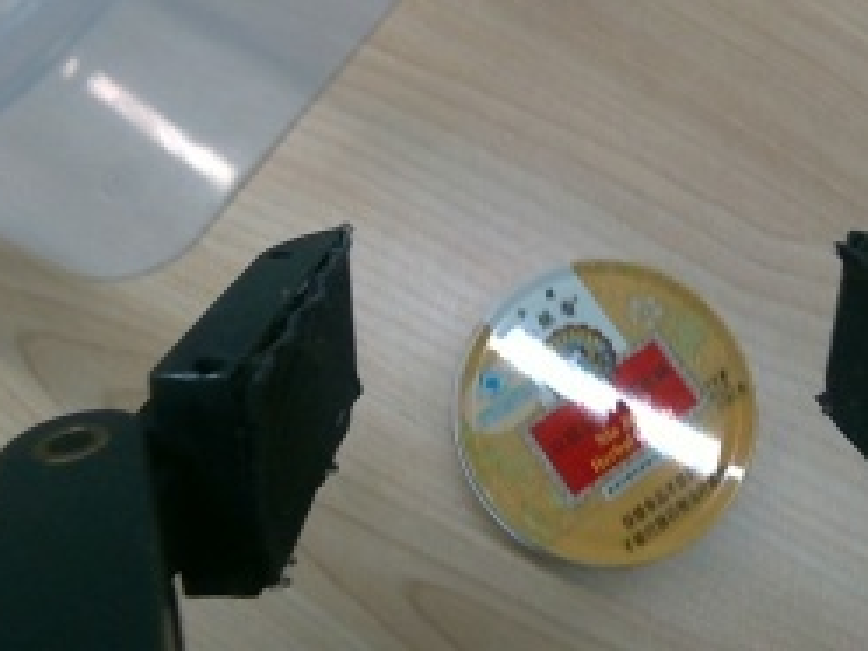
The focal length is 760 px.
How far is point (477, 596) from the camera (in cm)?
17.8
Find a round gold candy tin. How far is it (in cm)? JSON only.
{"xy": [603, 390], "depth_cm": 17.6}
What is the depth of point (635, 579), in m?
0.183
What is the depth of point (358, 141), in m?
0.217
